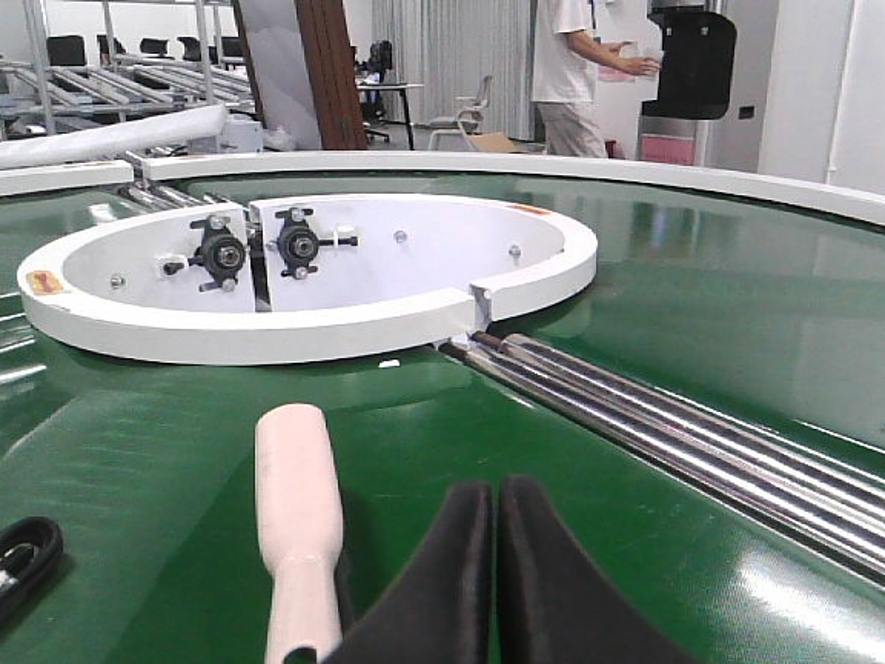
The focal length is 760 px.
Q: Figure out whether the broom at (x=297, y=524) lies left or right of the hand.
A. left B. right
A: A.
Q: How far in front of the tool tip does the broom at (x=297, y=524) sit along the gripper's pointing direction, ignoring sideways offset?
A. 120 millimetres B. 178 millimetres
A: B.
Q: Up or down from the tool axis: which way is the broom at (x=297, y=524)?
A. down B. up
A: A.
